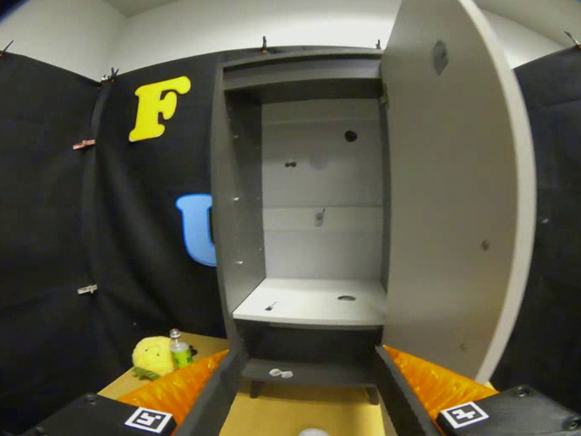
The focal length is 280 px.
* **camera-to-dark shelf at (305, 372) distance:** 22.7 in
* **the surface at (152, 155)-the small green bottle at (179, 349) closer to camera:** the small green bottle at (179, 349)
* **est. distance the small green bottle at (179, 349) to the dark shelf at (305, 372):** 14.6 in
* **the surface at (200, 205) camera depth:** 37.9 in
* **depth to the surface at (156, 293):** 38.5 in
* **the surface at (131, 372) or the surface at (79, 223) nearer camera:** the surface at (131, 372)
* **viewer distance to the surface at (110, 328):** 38.5 in
* **depth at the surface at (95, 152):** 37.4 in
